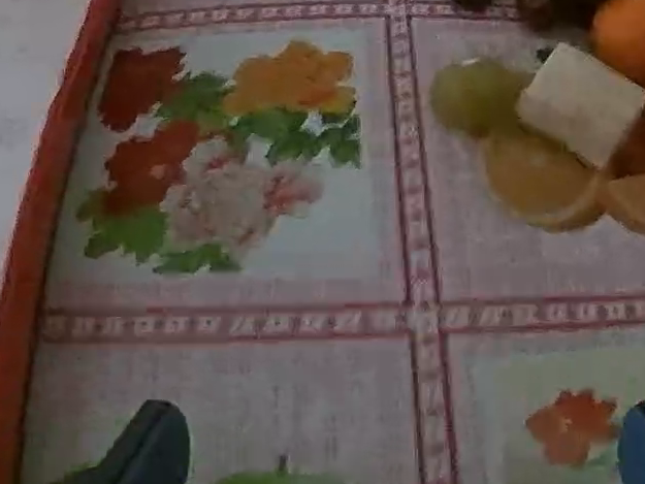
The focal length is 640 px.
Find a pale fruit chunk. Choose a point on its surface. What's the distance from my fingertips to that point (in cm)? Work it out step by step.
Where the fingertips would meet: at (400, 400), depth ≈ 13.1 cm
Pale fruit chunk: at (579, 103), depth ≈ 18.2 cm
Ahead = object depth − fingertip depth = 18.2 − 13.1 = 5.1 cm
Right of the fingertips ≈ 5.3 cm
Down from the fingertips ≈ -7.4 cm
Straight-line distance = √(ahead² + right² + down²) = √(5.1² + 5.3² + (-7.4)²) = 10.4 cm
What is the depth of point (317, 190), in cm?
18.5
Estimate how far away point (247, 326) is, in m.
0.162
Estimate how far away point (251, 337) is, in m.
0.161
